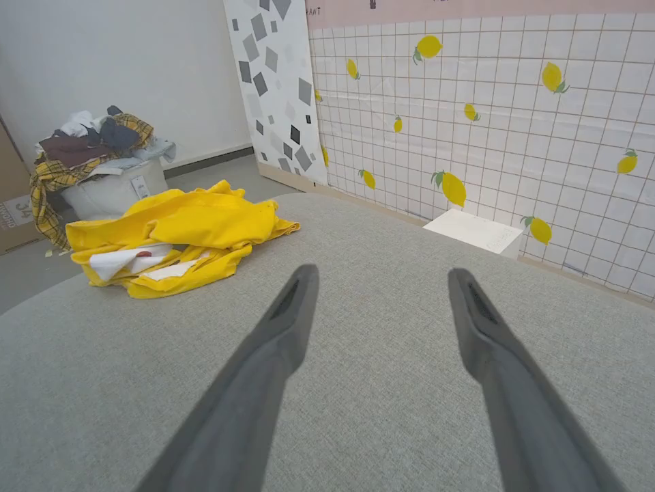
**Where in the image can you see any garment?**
(173, 236)

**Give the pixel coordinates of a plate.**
not in frame

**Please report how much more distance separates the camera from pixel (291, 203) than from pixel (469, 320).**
0.505 m

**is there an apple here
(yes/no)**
no

